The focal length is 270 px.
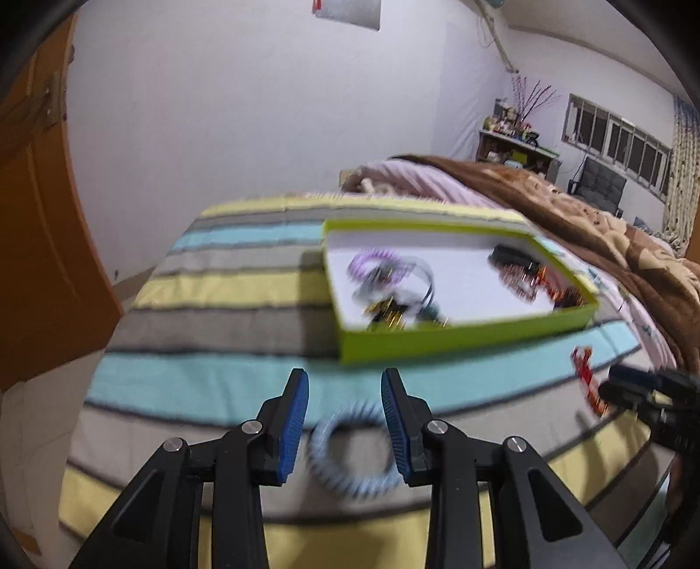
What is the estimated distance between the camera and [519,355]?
0.183 meters

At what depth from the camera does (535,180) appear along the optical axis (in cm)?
103.9

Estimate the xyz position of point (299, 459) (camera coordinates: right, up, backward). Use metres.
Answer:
(-0.025, -0.081, -0.123)

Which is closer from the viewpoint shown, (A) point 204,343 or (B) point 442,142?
(A) point 204,343

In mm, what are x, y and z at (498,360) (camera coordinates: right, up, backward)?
(115, -42, -180)

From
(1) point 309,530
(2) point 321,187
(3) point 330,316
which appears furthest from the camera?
(2) point 321,187

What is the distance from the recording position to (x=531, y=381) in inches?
6.45

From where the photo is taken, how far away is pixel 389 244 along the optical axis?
0.285 metres

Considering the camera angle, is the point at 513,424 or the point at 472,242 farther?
the point at 472,242

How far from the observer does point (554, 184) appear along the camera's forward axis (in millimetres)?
1746

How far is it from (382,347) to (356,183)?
0.659 meters

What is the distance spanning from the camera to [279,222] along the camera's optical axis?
32.8cm

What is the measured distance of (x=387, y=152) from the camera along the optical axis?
145.2 cm

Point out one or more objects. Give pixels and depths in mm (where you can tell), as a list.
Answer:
- lime green tray (463, 339): 172 mm
- red corded bracelet (586, 376)
- pale blue spiral hair tie (352, 451)

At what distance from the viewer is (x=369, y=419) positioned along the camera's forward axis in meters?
0.143

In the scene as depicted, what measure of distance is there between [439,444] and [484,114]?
8.928 feet

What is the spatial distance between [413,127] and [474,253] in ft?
5.270

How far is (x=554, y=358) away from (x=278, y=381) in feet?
0.740
